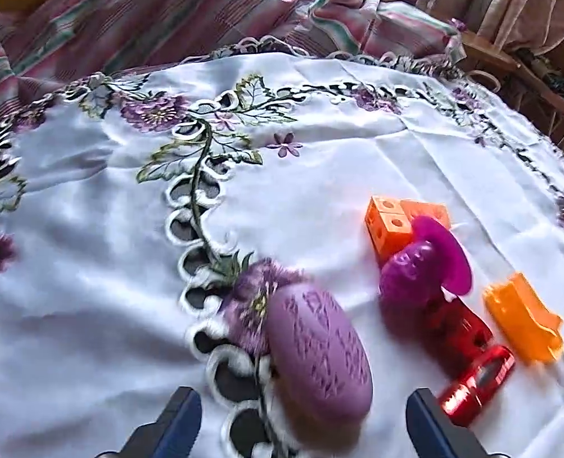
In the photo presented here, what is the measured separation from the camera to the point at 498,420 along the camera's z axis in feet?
0.495

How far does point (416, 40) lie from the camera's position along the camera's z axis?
0.469m

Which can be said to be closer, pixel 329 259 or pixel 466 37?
pixel 329 259

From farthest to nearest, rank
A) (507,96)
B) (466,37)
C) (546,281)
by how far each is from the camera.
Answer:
(507,96)
(466,37)
(546,281)

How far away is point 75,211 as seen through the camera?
20.2 cm

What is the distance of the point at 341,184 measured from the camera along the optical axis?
0.263 meters

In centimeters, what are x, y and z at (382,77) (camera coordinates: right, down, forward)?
(12.5, -20.5, 41.1)

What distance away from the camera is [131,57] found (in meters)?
0.443

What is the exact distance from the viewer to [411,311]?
0.641 ft

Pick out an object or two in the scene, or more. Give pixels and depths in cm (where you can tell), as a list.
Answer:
- magenta flanged spool (424, 266): 18.0 cm
- striped pink cloth (171, 13)
- white embroidered tablecloth (362, 170): 27.9 cm

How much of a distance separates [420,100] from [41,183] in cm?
42.1

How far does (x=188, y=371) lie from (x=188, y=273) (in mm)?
56

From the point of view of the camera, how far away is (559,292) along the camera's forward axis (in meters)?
0.234

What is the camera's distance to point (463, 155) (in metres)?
0.337

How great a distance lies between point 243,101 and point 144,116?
0.303 feet

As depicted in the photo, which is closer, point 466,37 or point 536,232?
point 536,232

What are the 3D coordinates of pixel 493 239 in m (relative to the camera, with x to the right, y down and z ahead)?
(0.179, 0.002, 0.256)

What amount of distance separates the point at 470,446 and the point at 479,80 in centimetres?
104.9
